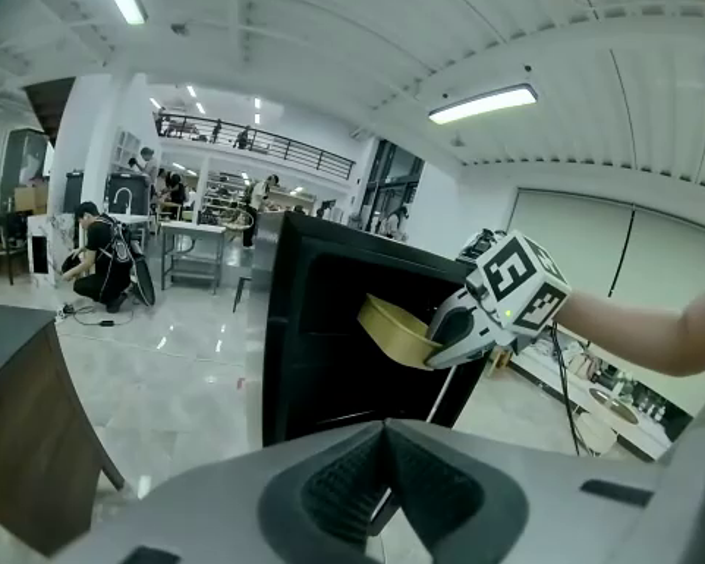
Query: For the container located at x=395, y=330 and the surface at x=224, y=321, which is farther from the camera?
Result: surface at x=224, y=321
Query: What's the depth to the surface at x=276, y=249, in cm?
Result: 22.4
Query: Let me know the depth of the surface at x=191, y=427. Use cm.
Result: 91.9
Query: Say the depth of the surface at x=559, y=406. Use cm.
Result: 163.2
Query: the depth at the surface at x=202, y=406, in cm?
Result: 108.2
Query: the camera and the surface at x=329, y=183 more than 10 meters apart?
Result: no
